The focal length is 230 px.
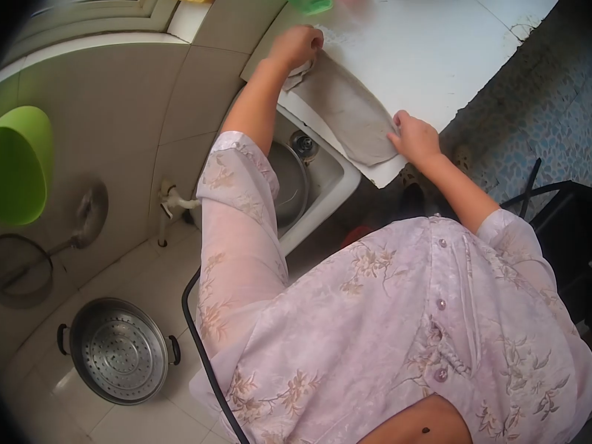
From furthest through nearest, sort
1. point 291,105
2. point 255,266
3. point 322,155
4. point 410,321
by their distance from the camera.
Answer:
point 322,155, point 291,105, point 255,266, point 410,321

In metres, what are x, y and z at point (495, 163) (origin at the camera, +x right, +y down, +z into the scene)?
(0.999, -0.311, 0.802)

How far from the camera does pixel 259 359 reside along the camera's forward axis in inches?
5.83

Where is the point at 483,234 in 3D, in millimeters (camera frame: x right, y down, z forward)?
(260, 15, 239)

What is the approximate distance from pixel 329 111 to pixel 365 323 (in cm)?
41.1

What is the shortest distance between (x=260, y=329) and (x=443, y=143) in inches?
43.12

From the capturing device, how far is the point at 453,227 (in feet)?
0.761

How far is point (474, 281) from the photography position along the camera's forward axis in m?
0.161

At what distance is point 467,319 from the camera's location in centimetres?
14.0

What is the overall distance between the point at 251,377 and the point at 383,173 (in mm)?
437

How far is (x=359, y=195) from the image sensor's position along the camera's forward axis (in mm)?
1294

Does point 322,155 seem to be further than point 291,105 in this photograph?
Yes

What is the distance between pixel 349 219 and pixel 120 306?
1.276 metres

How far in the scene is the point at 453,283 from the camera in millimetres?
185

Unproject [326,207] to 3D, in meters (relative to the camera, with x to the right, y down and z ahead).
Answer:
(0.077, -0.037, 0.582)

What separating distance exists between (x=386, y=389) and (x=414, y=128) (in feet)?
1.221

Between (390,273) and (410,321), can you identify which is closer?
(410,321)

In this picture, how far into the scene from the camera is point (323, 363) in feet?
0.466

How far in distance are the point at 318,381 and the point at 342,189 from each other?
0.456 meters

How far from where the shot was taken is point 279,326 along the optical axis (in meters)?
0.162

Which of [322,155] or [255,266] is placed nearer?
[255,266]

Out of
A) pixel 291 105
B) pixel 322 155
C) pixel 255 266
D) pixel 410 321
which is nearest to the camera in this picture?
pixel 410 321

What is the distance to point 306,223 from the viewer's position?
62.1 cm
